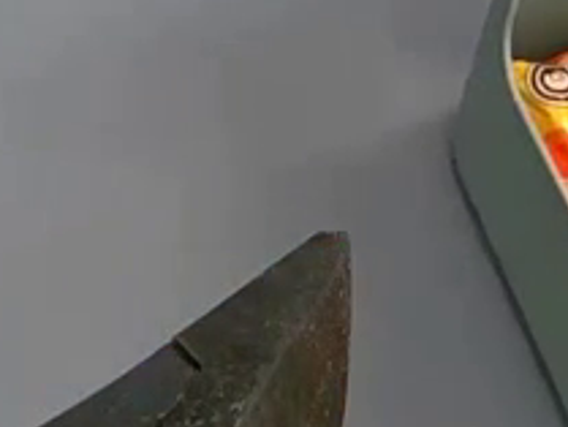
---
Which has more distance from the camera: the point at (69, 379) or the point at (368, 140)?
the point at (368, 140)
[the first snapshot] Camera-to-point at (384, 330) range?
30.9 cm
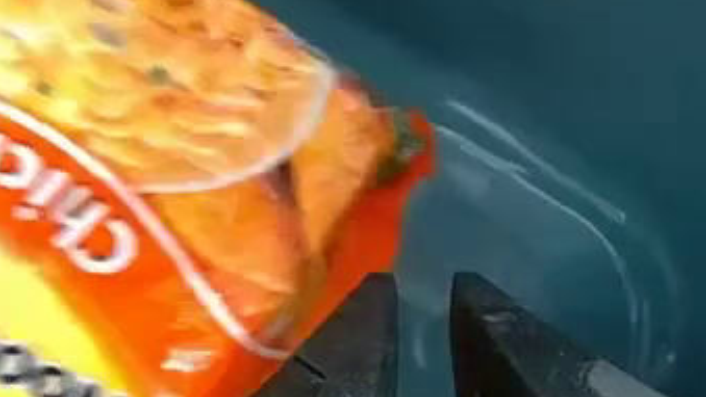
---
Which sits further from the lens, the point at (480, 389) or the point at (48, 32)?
the point at (48, 32)
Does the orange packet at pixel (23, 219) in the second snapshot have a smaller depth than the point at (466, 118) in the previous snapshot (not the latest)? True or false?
true
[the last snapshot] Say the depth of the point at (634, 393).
6.7 cm
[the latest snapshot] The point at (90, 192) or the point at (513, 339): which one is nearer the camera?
the point at (513, 339)
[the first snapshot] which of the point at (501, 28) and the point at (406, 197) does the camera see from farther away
the point at (406, 197)
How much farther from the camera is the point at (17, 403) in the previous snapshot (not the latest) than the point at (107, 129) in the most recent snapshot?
16.6 cm
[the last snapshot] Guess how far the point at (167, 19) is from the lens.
11.8 cm
